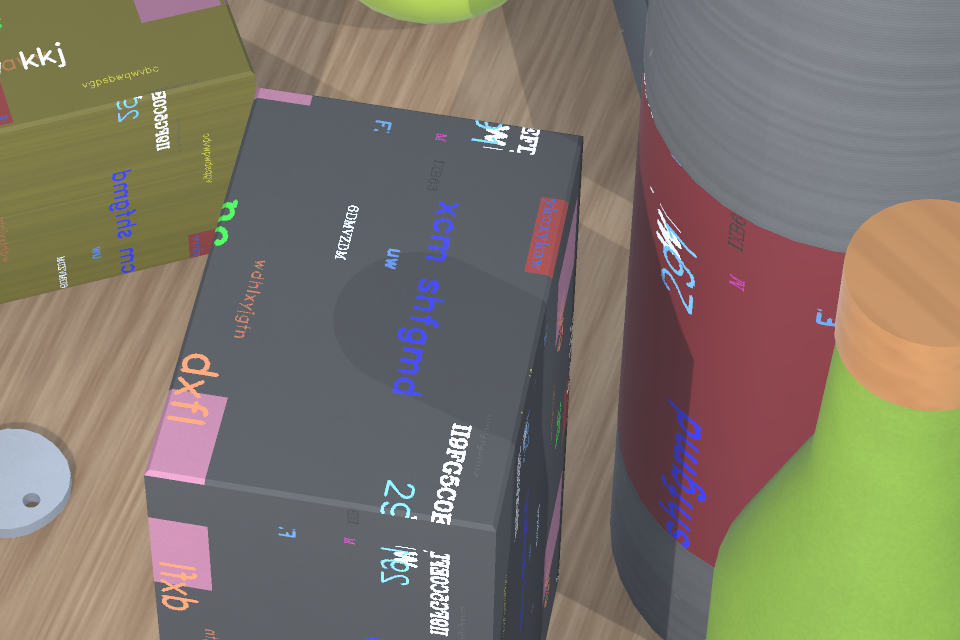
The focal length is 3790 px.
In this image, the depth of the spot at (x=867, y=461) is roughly 62 cm.
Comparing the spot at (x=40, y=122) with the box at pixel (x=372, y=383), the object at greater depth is the spot at (x=40, y=122).
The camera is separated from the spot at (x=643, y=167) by 74 cm.
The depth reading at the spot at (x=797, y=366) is 73 cm.
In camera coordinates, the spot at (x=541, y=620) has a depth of 81 cm.
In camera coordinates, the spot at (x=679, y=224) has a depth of 73 cm.
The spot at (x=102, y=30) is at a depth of 86 cm.
